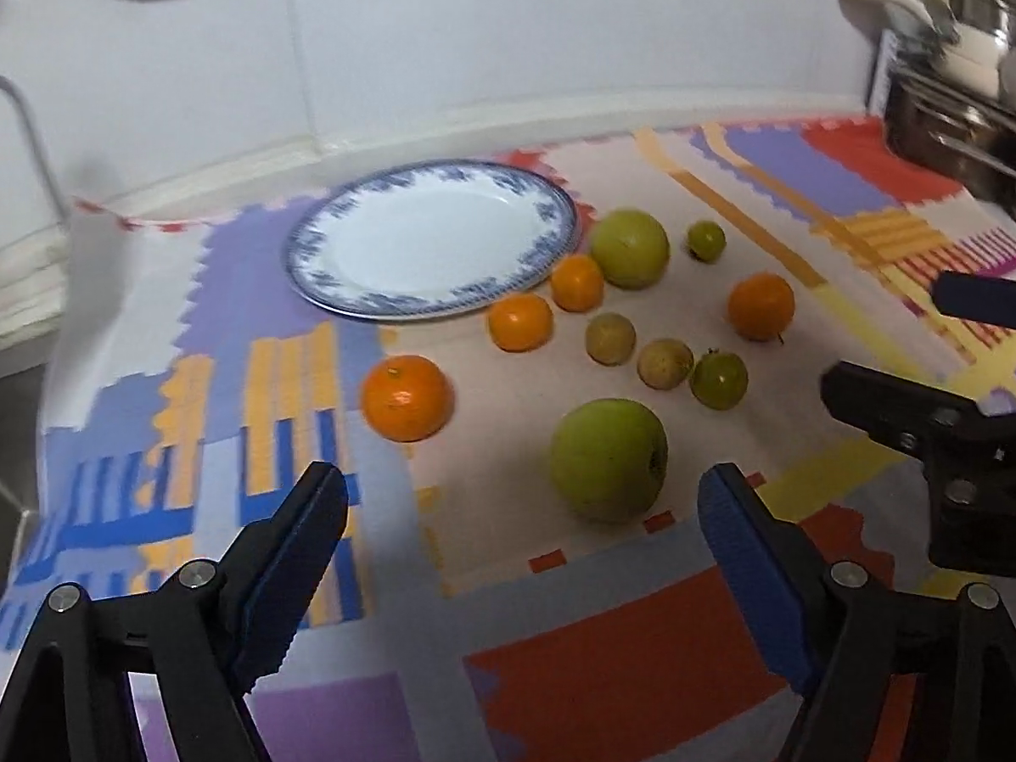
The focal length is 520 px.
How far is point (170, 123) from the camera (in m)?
0.364
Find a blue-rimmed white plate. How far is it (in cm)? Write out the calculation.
Location: (422, 241)
Opposite edges: (284, 264), (577, 215)
Size in pixels = √((577 - 284)² + (264 - 215)²) = 297 px
Actual size ≈ 21.7 cm
Distance from the camera = focal length × actual size / size in pixels = 520 × 21.7 / 297 = 38.0 cm
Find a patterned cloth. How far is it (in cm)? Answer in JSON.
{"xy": [502, 674], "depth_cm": 15.9}
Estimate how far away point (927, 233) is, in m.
0.393
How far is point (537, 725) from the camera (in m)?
0.143
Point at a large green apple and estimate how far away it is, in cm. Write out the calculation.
Location: (610, 448)
Opposite edges: (609, 399), (609, 521)
Size in pixels = 521 - 399 = 122 px
Actual size ≈ 4.8 cm
Distance from the camera = focal length × actual size / size in pixels = 520 × 4.8 / 122 = 20.5 cm
